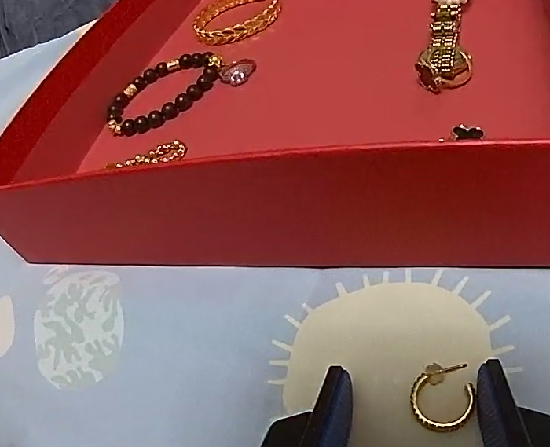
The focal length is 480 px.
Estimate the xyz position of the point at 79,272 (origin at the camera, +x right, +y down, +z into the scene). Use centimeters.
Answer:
(-8.2, 1.9, 18.9)

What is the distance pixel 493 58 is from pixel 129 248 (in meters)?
0.170

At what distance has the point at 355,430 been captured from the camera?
11.7 centimetres

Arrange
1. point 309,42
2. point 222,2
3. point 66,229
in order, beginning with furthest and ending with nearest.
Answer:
point 222,2 > point 309,42 > point 66,229

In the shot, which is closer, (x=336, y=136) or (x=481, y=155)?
(x=481, y=155)

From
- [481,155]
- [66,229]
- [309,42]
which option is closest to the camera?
[481,155]

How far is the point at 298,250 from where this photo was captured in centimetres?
14.6

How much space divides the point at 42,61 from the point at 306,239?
0.357 metres

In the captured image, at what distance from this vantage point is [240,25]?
0.267 metres

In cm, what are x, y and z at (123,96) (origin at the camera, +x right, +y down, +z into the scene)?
(-9.0, -7.2, 26.3)

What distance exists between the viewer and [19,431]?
156 mm

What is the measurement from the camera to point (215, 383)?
14.0 cm

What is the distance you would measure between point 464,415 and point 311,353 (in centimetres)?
4.7

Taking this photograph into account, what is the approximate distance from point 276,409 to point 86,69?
0.207 m

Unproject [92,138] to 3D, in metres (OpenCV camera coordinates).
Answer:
(-0.103, -0.046, 0.251)

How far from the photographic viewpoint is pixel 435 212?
116mm

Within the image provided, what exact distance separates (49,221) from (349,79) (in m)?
0.140

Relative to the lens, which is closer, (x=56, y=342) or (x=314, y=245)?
(x=314, y=245)

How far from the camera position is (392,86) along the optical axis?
198mm

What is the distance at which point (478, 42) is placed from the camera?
20.1 cm

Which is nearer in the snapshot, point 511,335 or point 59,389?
point 511,335

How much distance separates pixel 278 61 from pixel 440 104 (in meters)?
0.095

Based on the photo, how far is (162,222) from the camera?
15.1cm
